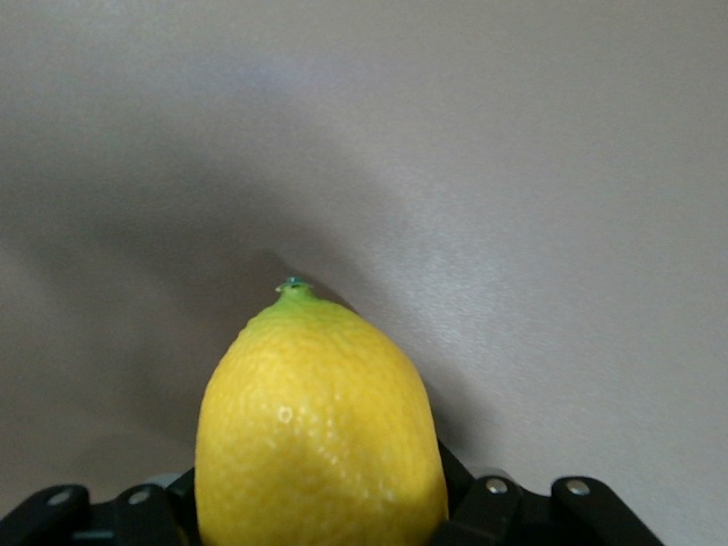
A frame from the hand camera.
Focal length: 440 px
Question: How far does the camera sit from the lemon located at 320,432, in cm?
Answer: 9.2 centimeters

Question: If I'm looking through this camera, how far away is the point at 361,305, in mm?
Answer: 141 millimeters

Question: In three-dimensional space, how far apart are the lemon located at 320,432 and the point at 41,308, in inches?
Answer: 4.0 inches

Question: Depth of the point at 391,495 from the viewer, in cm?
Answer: 9.1 centimeters

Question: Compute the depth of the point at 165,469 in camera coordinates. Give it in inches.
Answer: 5.6 inches

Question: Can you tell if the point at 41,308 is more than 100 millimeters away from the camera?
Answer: yes

